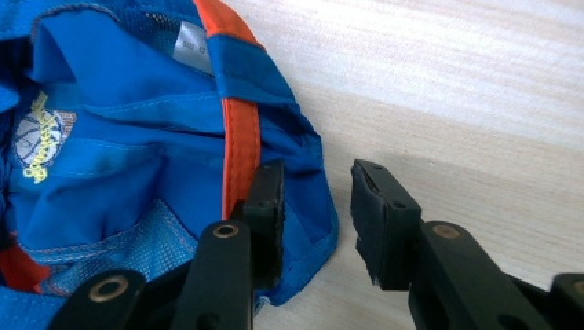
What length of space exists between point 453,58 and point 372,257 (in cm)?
8.6

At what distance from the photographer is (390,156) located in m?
0.121

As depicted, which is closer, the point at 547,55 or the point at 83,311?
the point at 83,311

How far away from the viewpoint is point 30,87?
15.7 centimetres

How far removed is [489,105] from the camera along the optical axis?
4.43 inches

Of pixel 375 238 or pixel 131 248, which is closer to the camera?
pixel 375 238

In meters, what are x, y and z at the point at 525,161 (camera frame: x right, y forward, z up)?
(0.086, 0.109, 0.001)

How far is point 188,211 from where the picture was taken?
0.402ft

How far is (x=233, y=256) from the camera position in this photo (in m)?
0.062

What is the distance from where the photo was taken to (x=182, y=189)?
12.0cm

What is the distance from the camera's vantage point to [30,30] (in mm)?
120

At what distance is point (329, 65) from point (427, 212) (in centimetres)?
7.2

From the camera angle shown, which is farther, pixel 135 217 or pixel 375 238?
pixel 135 217

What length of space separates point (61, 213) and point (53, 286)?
3.7cm

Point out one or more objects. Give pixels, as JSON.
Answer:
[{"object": "orange seam tape", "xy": [241, 138]}]

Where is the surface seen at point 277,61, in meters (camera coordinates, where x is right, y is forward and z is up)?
(-0.006, 0.133, 0.046)

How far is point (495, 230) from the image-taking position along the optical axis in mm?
111

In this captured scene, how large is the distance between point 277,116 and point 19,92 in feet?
0.479
